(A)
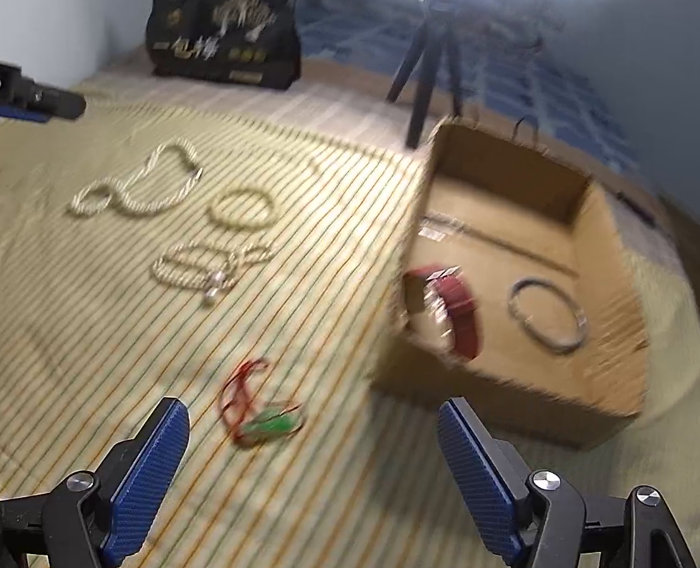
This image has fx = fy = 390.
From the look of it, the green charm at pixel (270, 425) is 0.201 m from the camera.
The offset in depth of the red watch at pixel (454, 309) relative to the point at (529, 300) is -0.093 m.
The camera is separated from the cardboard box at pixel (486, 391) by 0.182 m.
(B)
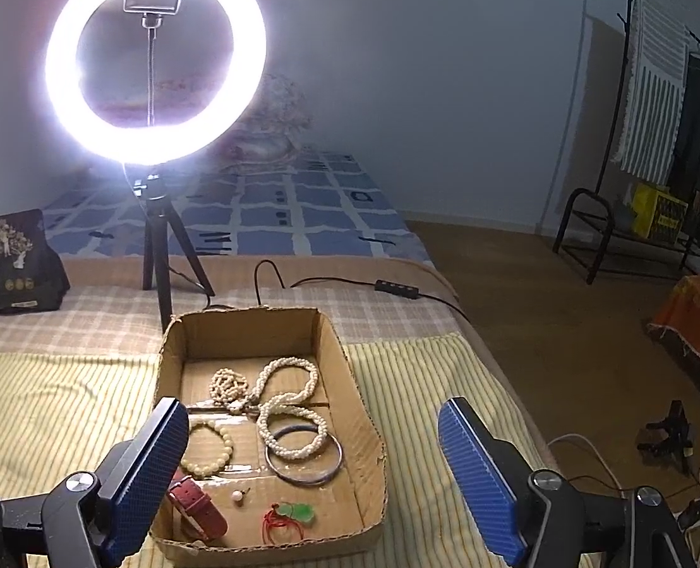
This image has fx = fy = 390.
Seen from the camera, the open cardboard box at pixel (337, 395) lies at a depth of 0.374 m.
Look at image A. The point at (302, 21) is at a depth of 0.872 m.
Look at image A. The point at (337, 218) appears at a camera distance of 0.318 m.
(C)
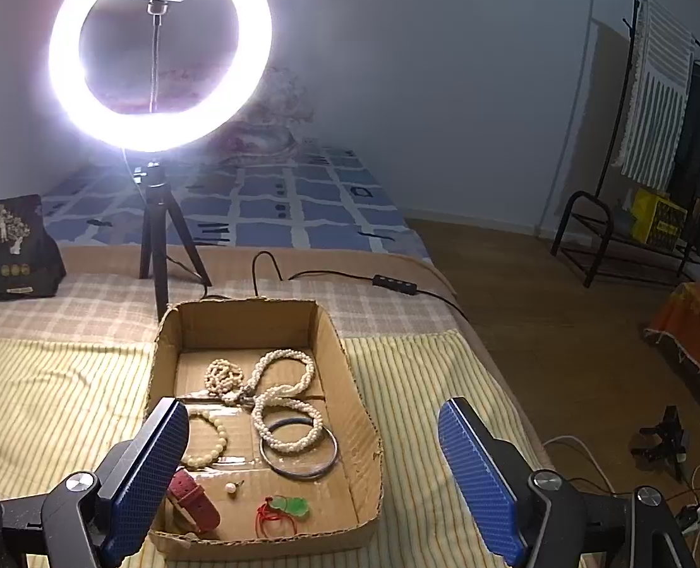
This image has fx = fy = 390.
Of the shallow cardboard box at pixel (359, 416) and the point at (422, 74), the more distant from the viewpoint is the point at (422, 74).
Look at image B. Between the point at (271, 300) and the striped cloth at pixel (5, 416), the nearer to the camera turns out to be the striped cloth at pixel (5, 416).
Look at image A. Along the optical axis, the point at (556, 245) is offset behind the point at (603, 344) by 0.090 m.
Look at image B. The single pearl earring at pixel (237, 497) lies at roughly 0.275 m from the camera.
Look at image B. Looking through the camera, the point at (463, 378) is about 0.447 m away.
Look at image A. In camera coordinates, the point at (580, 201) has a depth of 0.341 m.
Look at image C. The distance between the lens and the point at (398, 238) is 0.834 m.
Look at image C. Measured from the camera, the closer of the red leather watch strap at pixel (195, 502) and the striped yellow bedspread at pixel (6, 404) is the red leather watch strap.
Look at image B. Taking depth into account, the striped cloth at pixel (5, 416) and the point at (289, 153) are 1.075 m apart.
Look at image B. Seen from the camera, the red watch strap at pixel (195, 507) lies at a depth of 0.214 m.
